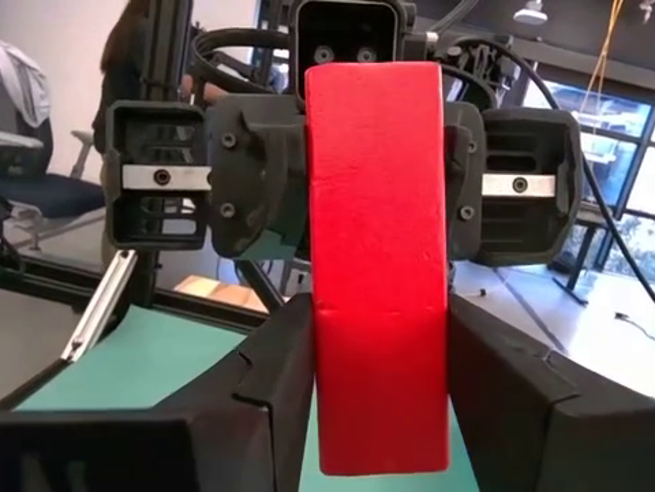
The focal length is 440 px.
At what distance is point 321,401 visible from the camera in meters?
0.09

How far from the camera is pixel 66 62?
3069 mm

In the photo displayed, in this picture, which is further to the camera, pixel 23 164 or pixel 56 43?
pixel 56 43

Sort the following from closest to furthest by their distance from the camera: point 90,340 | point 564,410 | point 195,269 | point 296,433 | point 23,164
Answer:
point 564,410 → point 296,433 → point 90,340 → point 195,269 → point 23,164

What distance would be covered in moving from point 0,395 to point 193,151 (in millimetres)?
385

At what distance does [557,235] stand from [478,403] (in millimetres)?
123

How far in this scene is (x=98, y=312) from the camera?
0.52 m

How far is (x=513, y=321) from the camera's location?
9.894ft

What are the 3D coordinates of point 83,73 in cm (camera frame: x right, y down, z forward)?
(-161.5, -114.6, 296.9)

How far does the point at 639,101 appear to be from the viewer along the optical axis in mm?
3625

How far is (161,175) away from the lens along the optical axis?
0.18 metres

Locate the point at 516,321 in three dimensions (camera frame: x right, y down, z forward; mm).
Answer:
(1314, 526, 3023)

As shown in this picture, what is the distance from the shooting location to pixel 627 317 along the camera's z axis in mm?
3548

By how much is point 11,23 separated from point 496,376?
4084 millimetres

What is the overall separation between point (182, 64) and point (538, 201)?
1.508ft

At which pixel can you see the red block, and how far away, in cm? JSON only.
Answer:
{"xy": [375, 233], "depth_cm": 9.2}

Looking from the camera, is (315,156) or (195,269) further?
(195,269)

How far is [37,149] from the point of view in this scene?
7.455 feet
